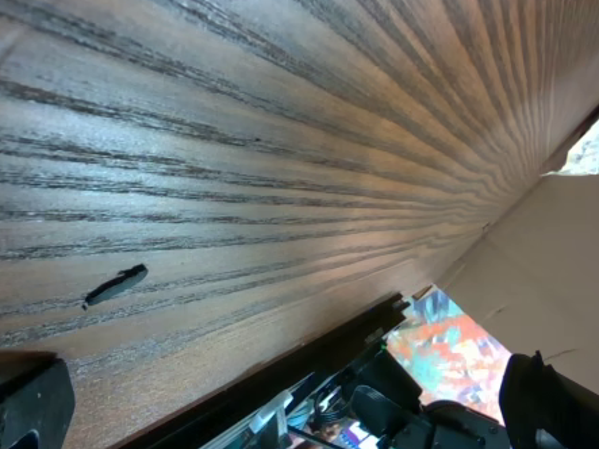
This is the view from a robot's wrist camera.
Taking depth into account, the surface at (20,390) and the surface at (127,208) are 4 cm apart.
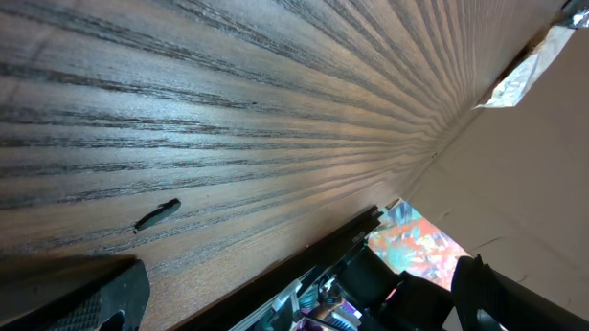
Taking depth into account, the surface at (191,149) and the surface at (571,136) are 77 cm apart.
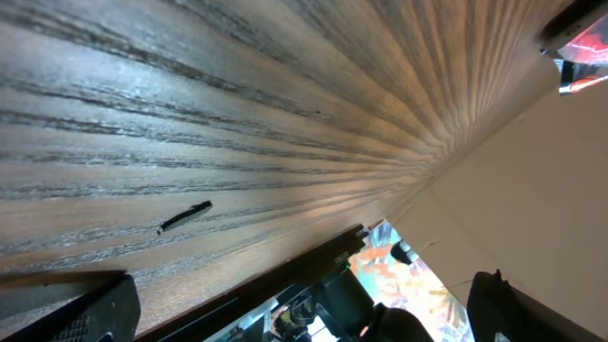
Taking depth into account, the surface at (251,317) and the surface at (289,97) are 24 cm apart.
